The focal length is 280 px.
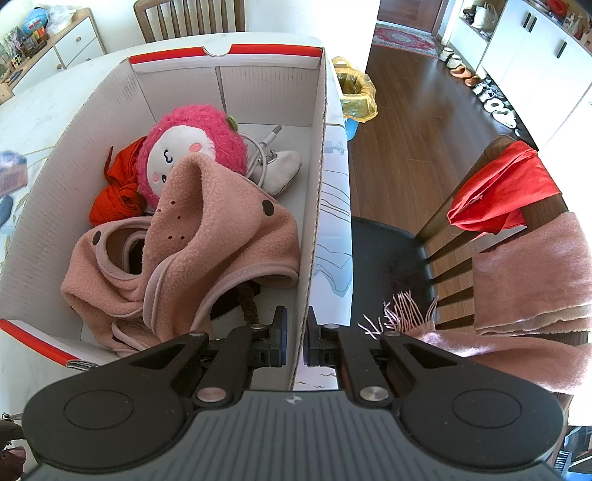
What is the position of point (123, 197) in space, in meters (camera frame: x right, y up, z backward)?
(-0.147, 0.043, -0.205)

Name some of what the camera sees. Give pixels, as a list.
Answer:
- box wall (315, 229)

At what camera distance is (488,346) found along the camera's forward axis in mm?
306

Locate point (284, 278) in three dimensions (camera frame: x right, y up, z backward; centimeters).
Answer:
(-0.7, -2.4, -21.0)

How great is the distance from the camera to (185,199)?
0.491 feet

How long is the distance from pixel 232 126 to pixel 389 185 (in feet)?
3.551

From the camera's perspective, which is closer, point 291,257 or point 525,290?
point 291,257

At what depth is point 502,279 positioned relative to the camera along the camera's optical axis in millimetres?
320

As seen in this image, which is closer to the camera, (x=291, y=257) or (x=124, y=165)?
(x=291, y=257)

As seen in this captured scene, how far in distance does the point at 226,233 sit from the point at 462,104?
2.079 metres

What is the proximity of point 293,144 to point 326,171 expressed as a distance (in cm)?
4.9

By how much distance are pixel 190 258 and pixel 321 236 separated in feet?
0.445

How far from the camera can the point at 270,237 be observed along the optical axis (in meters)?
0.168

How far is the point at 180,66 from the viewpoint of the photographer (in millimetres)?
217

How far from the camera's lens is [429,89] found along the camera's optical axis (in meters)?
1.516

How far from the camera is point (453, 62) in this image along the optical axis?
1.636 m

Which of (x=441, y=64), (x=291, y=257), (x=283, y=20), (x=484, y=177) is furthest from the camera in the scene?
(x=441, y=64)

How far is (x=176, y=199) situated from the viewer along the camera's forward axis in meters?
0.147
